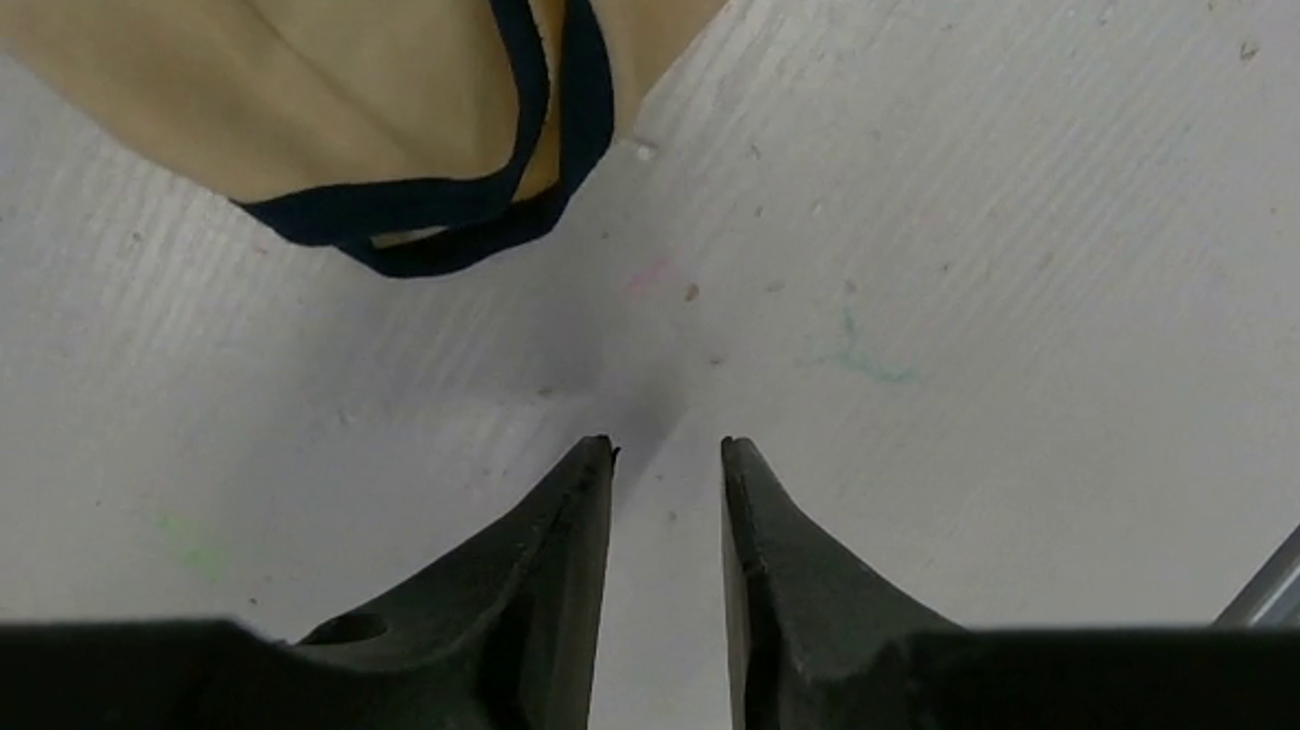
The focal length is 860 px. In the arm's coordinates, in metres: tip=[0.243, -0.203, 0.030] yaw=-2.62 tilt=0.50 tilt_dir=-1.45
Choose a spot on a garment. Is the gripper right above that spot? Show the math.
Garment: at (373, 3)
Spot straight below the gripper: (651, 396)
Offset right in the image ≈ -0.041 m
Offset up in the image ≈ 0.073 m
Image right, in the arm's axes = (cos(yaw), sin(yaw)) = (cos(-2.62), sin(-2.62)) = (-0.867, -0.498)
Image up, in the arm's axes = (-sin(yaw), cos(yaw)) = (0.498, -0.867)
Move = offset right × image right + offset up × image up = -0.041 × (-0.867, -0.498) + 0.073 × (0.498, -0.867) = (0.072, -0.043) m
New position = tip + move = (0.243, -0.203) + (0.072, -0.043) = (0.315, -0.246) m
Distance to move = √(0.072² + (-0.043)²) = 0.084 m
Lined up (within 0.02 m)? 0.084 ≥ 0.02, so no
